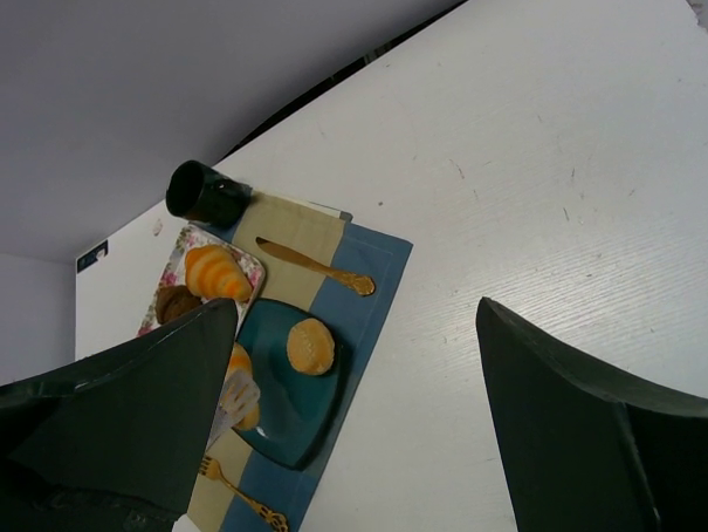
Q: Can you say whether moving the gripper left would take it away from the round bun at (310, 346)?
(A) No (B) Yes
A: (A) No
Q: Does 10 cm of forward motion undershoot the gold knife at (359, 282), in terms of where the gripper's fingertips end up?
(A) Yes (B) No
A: (A) Yes
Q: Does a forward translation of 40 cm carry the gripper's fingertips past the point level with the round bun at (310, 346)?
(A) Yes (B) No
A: (A) Yes
